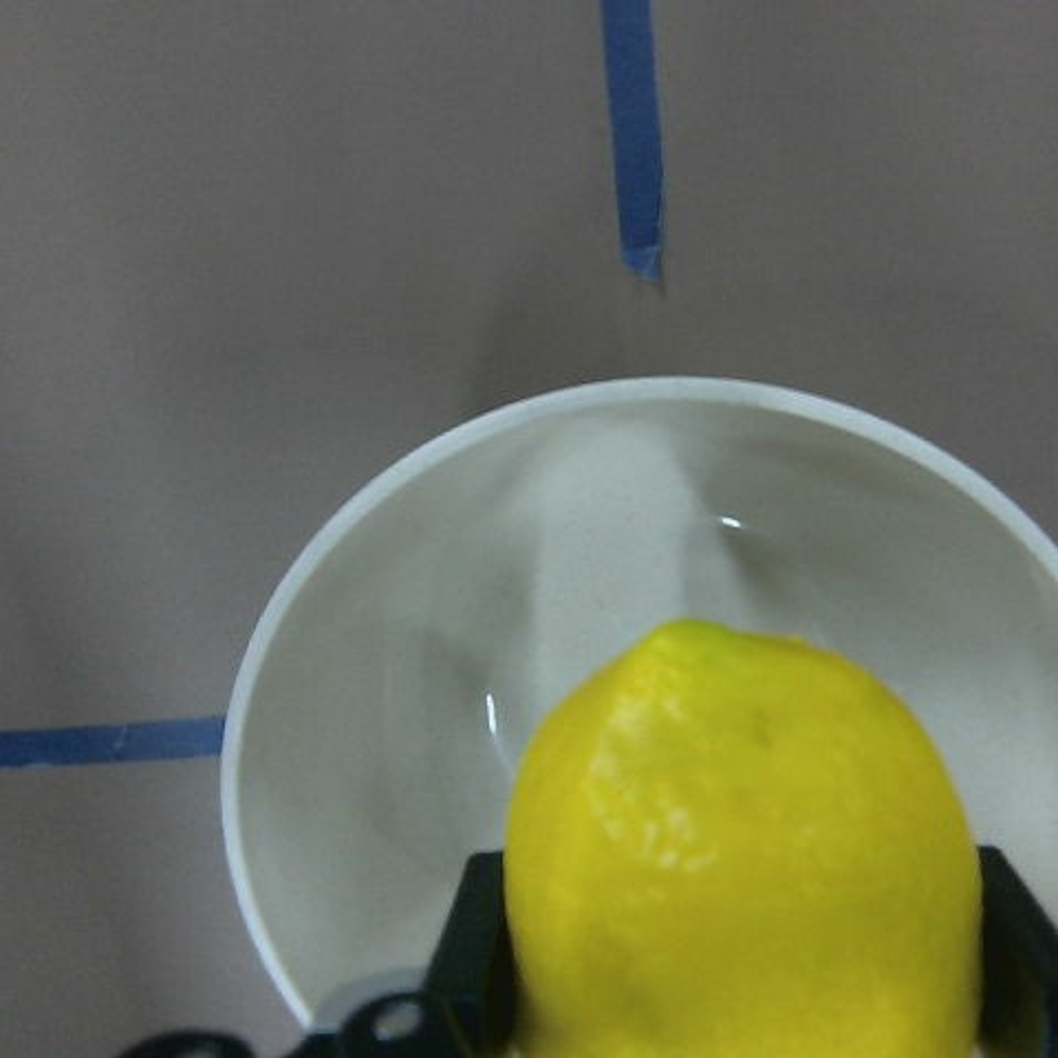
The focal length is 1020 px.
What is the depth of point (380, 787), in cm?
20.8
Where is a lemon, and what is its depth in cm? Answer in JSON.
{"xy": [741, 847], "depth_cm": 12.3}
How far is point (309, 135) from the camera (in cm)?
21.1
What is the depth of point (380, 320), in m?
0.220
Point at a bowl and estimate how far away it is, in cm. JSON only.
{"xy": [391, 664], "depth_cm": 21.0}
